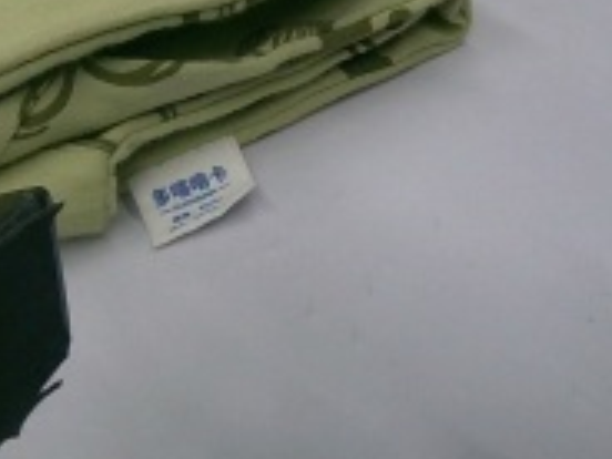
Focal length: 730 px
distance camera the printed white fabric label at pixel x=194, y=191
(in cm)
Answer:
approx. 16.0 cm
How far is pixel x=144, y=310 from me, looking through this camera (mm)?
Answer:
approx. 142 mm
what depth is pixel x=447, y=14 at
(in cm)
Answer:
approx. 18.9 cm
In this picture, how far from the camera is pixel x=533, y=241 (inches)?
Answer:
approx. 5.8 in
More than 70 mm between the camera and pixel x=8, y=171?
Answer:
yes
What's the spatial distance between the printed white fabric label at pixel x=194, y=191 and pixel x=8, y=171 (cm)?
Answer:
approx. 3.7 cm
